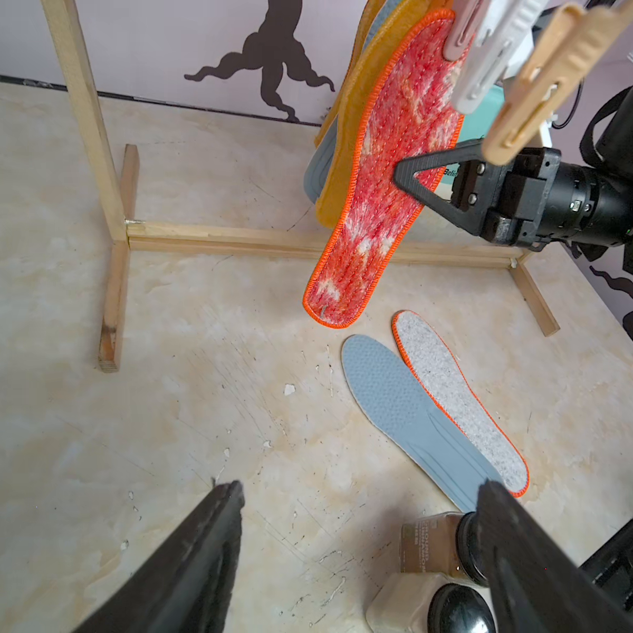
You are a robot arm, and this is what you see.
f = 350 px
Question: The gripper should point straight at the mustard insole at column 344, row 164. How far must it move in each in-plane direction?
Answer: 0.7 centimeters left and 5.5 centimeters up should do it.

Question: Along the approach direction, how far is the mustard insole at column 344, row 164 past the fingertips?
Answer: 21.9 centimeters in the pointing direction.

